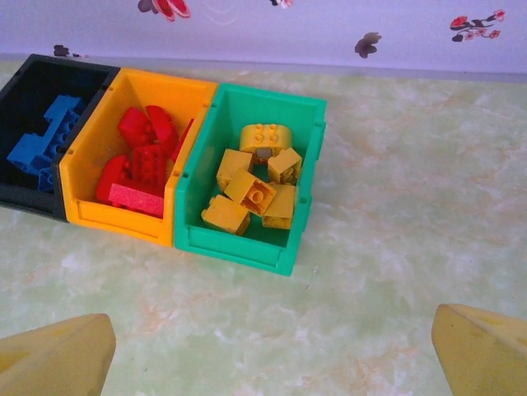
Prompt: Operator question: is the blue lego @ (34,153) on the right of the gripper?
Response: No.

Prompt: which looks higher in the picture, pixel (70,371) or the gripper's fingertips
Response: The gripper's fingertips.

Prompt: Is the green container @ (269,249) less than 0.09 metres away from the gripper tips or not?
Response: No.

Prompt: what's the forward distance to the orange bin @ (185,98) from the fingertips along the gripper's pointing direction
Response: Roughly 32.0 centimetres.

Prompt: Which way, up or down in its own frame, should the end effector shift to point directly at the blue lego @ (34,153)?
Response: Down.

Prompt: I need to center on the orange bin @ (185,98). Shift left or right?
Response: Left.

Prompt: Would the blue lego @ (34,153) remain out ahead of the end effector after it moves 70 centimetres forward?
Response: No.

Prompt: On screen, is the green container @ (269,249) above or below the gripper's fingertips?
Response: Above.

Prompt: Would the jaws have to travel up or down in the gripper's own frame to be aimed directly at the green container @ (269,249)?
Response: Down.

